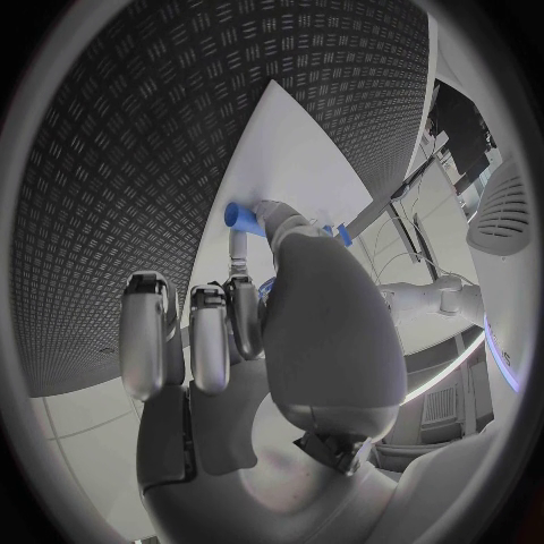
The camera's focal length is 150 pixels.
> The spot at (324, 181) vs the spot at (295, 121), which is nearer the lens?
the spot at (295, 121)
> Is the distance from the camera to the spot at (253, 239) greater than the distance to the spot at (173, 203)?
yes
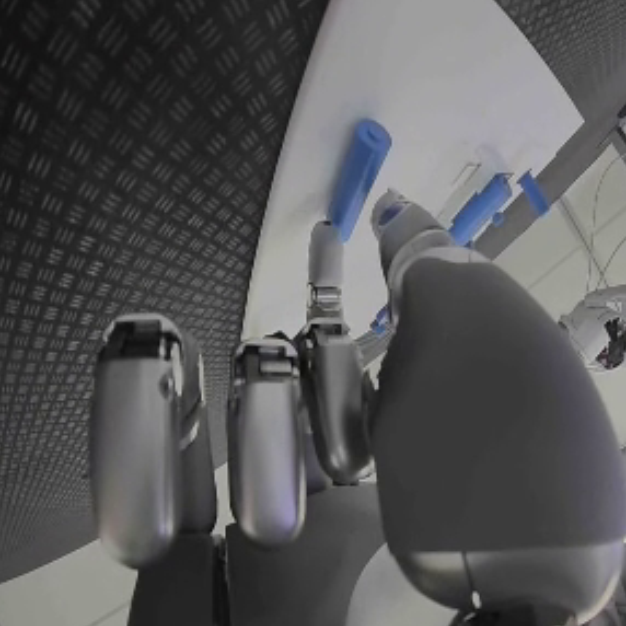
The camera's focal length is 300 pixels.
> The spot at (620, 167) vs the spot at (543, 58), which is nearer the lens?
the spot at (543, 58)
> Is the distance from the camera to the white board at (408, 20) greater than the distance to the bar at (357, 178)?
no
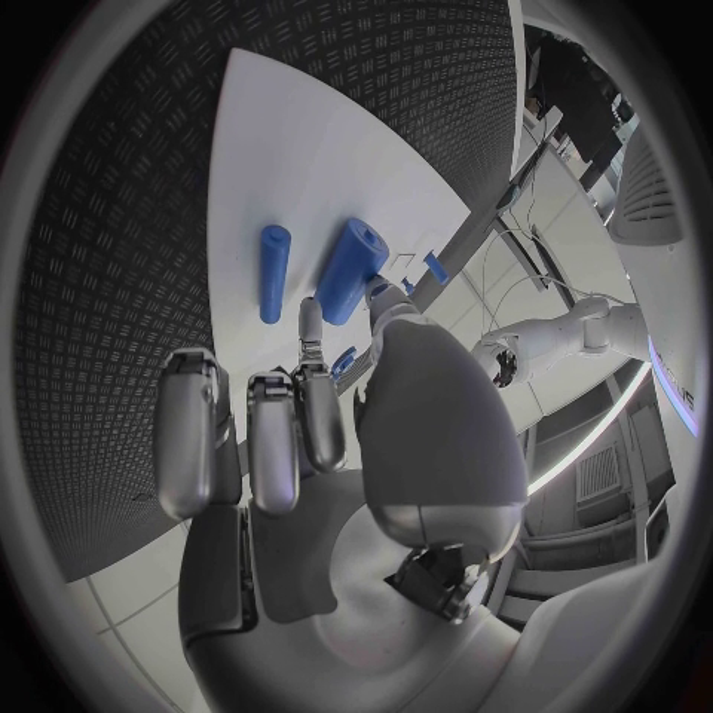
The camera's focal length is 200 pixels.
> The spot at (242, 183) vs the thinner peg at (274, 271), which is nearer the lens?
the spot at (242, 183)
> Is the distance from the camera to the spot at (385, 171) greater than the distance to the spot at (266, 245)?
yes
